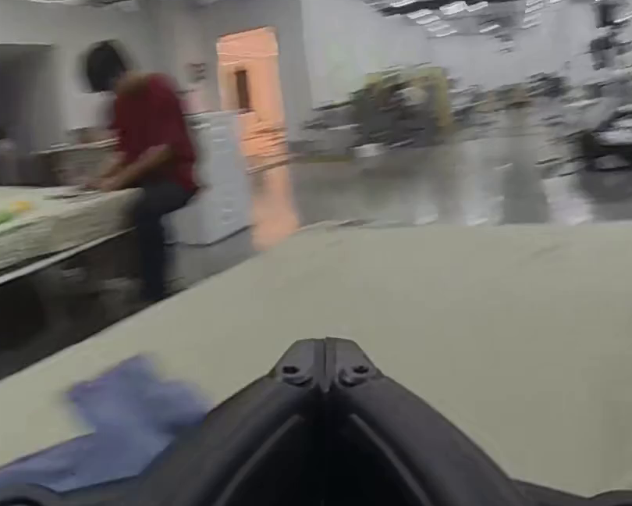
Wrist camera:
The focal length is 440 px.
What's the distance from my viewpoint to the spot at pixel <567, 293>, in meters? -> 0.676 meters
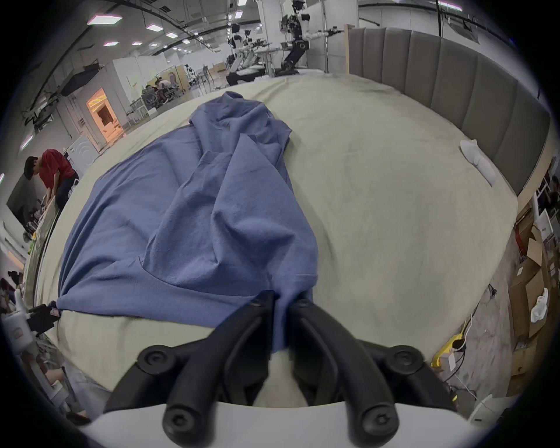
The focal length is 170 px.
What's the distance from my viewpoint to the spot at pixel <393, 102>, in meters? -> 0.353 meters
